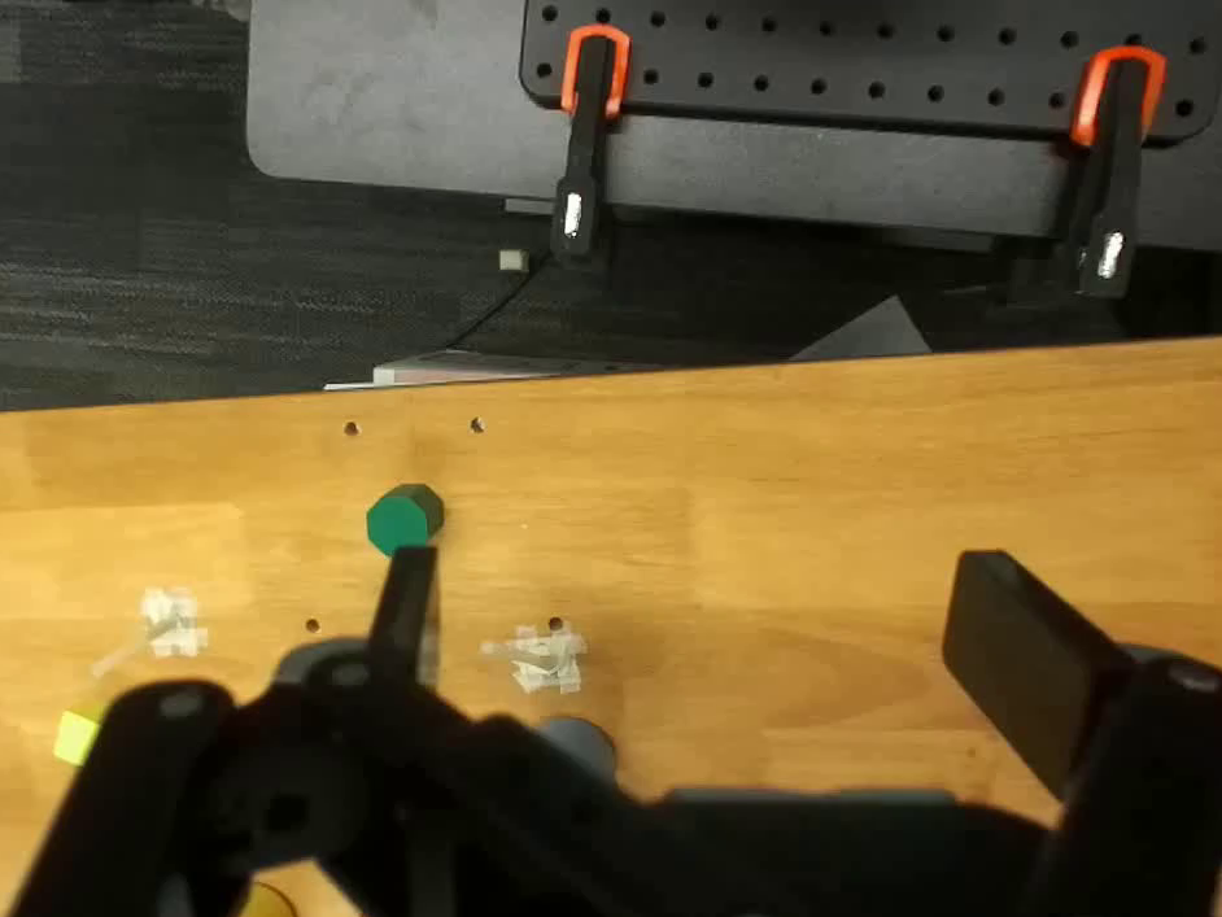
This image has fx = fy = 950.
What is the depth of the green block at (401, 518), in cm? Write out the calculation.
Real size ≈ 4.7 cm
Edges: (367, 529), (443, 505)
Apparent size = √((443 - 367)² + (529 - 505)²) = 80 px
Distance from the camera = focal length × real size / apparent size = 950 × 4.7 / 80 = 55.8 cm
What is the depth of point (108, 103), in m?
1.363
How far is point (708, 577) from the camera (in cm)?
56.6
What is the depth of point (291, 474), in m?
0.603
